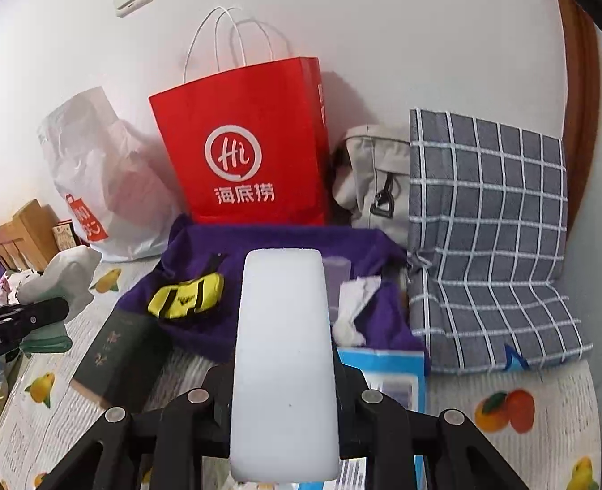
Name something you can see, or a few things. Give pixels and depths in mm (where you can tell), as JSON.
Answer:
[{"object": "white sponge block", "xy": [283, 358], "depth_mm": 78}, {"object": "purple cloth", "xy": [280, 242]}]

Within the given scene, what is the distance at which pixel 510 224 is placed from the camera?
28.3 cm

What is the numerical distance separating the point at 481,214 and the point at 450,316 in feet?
0.423

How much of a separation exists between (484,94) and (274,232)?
1.421ft

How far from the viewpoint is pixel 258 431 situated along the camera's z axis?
2.42 inches

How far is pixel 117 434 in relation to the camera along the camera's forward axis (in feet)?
0.154

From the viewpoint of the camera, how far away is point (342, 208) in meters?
0.456

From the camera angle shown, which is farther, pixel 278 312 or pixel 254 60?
pixel 254 60

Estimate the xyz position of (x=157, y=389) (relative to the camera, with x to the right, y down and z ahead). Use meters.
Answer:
(-0.168, 0.166, 0.258)

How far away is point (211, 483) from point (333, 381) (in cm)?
22.5

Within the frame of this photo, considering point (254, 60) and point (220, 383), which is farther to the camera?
point (254, 60)

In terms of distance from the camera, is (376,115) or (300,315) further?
(376,115)

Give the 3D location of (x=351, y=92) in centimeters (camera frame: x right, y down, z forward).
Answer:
(8.3, -24.8, 39.4)

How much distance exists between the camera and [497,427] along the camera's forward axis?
178 mm

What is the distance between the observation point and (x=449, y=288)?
0.310 meters

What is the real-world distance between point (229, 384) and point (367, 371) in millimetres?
155

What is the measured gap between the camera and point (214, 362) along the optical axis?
0.284 meters

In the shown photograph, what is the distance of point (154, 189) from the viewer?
42.1cm
